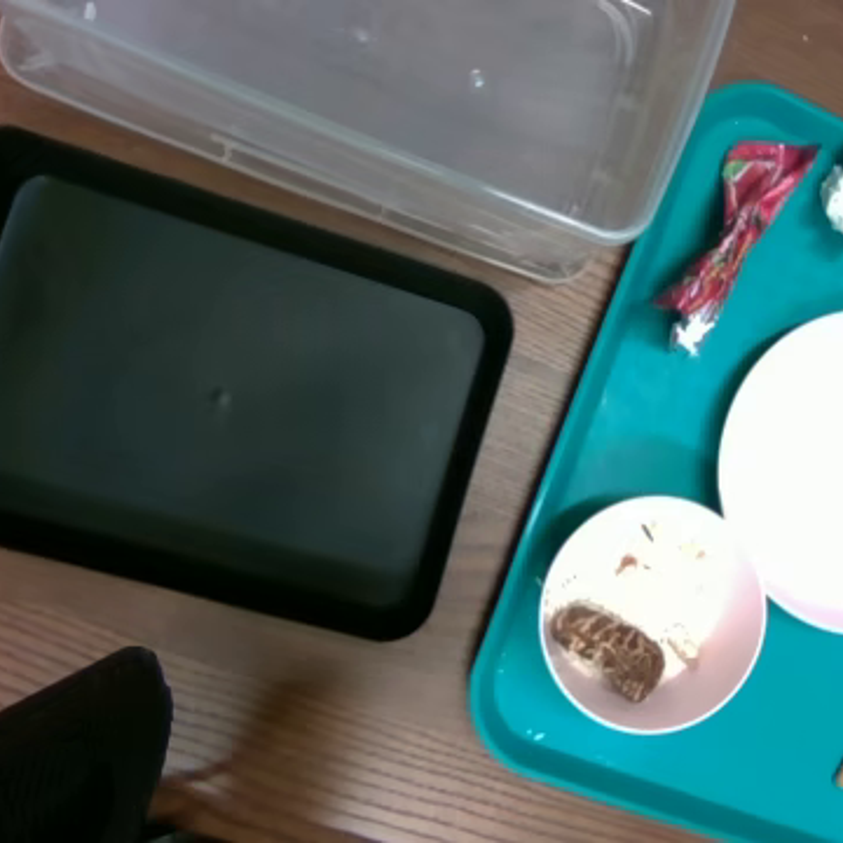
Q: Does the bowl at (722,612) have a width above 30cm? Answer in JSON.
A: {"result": false}
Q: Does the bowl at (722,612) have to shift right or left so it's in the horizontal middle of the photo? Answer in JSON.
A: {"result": "left"}
